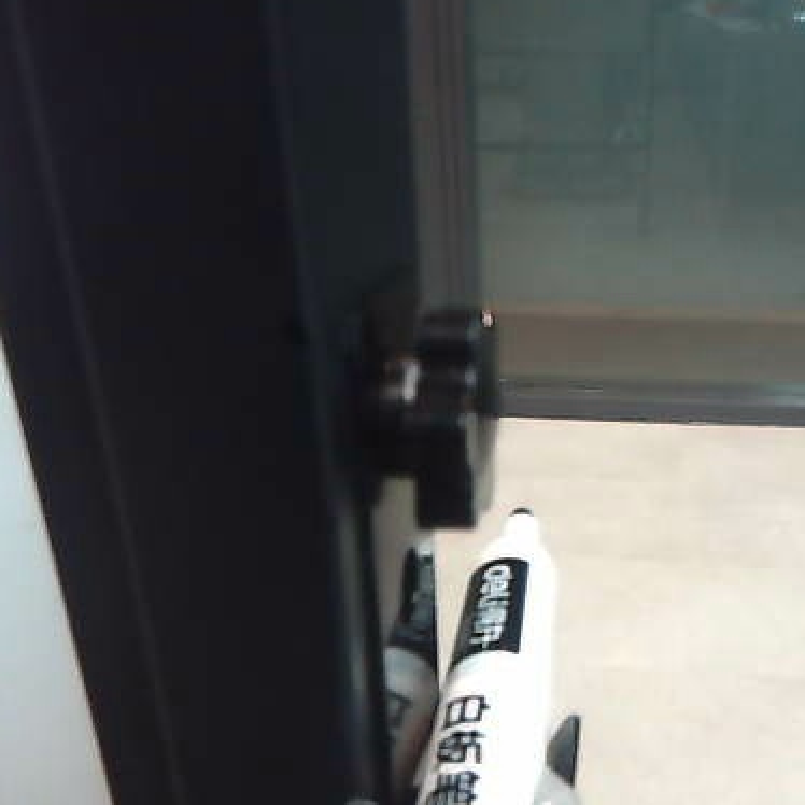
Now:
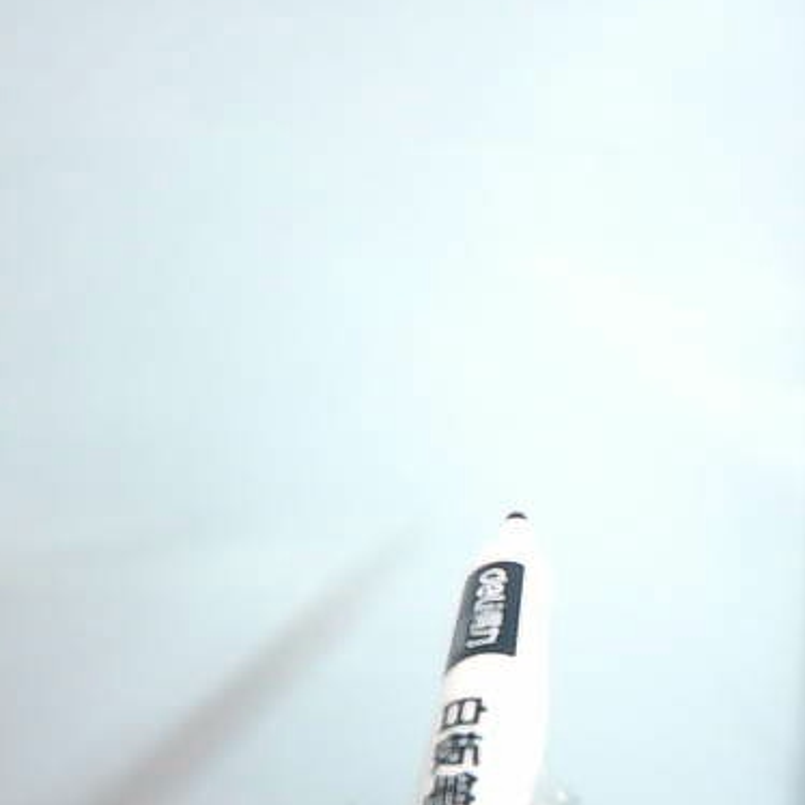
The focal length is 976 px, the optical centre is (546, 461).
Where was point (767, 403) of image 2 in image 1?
out of view
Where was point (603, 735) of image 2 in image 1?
out of view
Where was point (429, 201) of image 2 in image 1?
out of view
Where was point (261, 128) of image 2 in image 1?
out of view
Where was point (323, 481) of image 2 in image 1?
out of view
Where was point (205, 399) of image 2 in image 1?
out of view
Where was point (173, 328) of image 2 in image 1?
out of view
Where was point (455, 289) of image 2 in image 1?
out of view
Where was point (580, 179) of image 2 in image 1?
out of view
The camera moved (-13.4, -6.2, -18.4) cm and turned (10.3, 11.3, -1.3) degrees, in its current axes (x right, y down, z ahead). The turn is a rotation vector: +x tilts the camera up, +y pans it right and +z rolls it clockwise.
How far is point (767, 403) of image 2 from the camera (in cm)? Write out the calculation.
Match in image 1: out of view, so can't triangulate
Depth by eye: about 24.5 cm
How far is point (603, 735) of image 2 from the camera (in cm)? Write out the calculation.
Match in image 1: out of view, so can't triangulate
Depth by eye: about 26.6 cm
